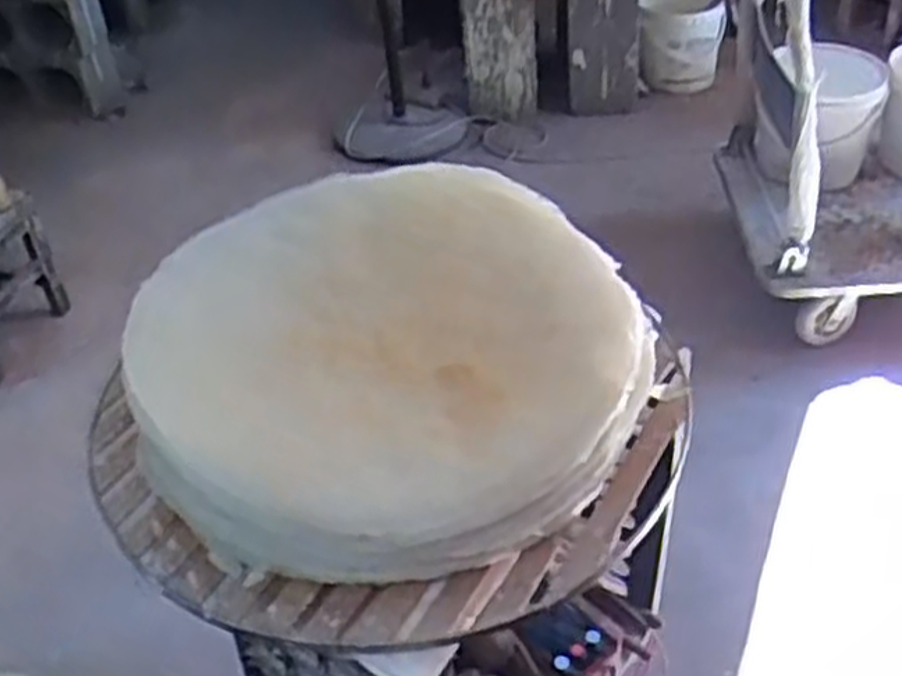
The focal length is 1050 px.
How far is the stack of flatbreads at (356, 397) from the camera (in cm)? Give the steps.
Edge pixels: (120, 370), (656, 370)
Physical size ≈ 41.6 cm
Size in the image = 656 - 120 = 536 px
Distance from the camera = focal length * physical size / size in the image = 1050 * 41.6 / 536 = 81.5 cm
